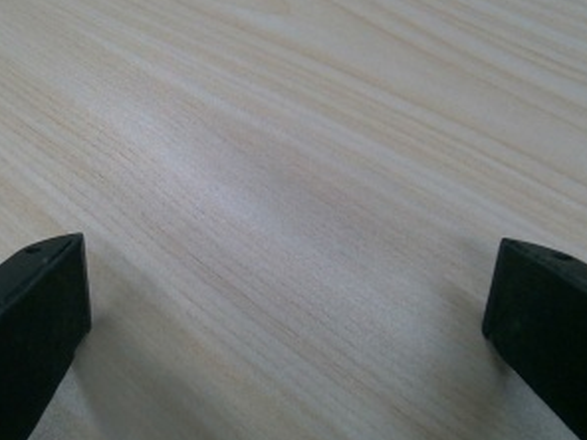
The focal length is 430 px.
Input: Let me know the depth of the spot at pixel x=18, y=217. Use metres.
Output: 0.104 metres
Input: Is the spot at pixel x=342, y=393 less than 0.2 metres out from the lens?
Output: yep
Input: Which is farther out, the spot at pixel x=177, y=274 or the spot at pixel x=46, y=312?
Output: the spot at pixel x=177, y=274
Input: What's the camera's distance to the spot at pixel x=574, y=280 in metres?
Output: 0.071 metres
